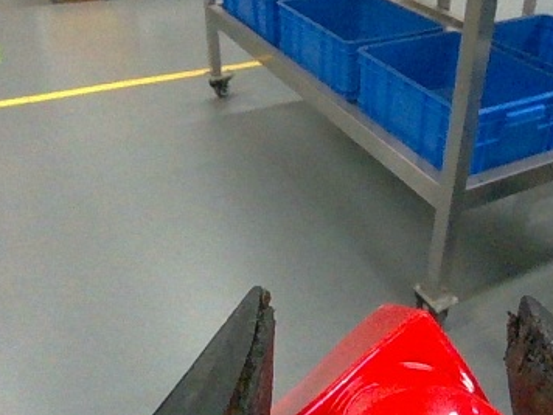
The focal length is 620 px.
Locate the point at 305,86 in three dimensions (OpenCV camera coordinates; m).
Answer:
(0.082, -0.350, 1.783)

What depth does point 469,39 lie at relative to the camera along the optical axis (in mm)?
1080

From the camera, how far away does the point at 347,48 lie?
1.583 meters

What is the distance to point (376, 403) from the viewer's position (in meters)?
0.082

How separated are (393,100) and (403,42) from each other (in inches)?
9.84

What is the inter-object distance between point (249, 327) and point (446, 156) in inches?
47.74

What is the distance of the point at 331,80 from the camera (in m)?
1.706

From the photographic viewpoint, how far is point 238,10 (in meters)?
2.215

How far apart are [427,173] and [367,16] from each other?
874 millimetres

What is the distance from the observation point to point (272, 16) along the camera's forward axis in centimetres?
196.4

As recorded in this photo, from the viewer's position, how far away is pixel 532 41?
1.784 metres

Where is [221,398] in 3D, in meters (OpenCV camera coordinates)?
(-0.006, 0.022, 0.074)

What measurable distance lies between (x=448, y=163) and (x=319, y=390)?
3.954ft

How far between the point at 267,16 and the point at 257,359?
2012mm

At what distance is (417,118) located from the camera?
1.378 m

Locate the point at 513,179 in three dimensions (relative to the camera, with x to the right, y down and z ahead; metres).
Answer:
(0.518, -0.061, 1.329)

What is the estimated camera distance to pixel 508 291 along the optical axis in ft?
5.224

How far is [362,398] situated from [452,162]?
1200 millimetres
